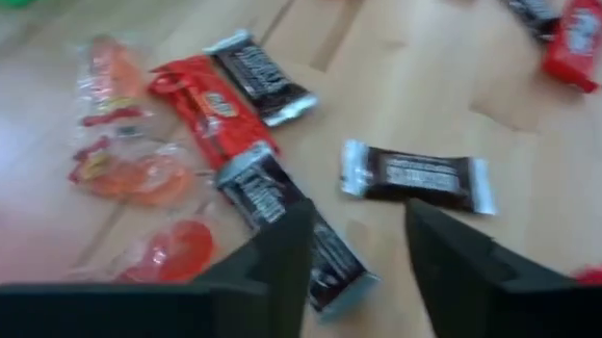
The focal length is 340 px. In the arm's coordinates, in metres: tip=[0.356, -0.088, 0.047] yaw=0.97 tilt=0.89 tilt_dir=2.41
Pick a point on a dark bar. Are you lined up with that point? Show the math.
Dark bar: at (266, 195)
Going straight down, the gripper lands at: (338, 247)
Offset right in the picture ≈ -0.033 m
Offset up in the picture ≈ 0.022 m
Picture right, in the arm's axes = (cos(yaw), sin(yaw)) = (cos(0.97), sin(0.97)) = (0.565, 0.825)
Picture up, in the arm's axes = (-sin(yaw), cos(yaw)) = (-0.825, 0.565)
Move = offset right * picture right + offset up * picture up = -0.033 * (0.565, 0.825) + 0.022 * (-0.825, 0.565) = (-0.037, -0.015) m
New position = tip + move = (0.356, -0.088) + (-0.037, -0.015) = (0.319, -0.103) m
Length of the move = sqrt((-0.037)^2 + (-0.015)^2) = 0.040 m
Lined up (within 0.02 m)? 0.040 >= 0.02, so no
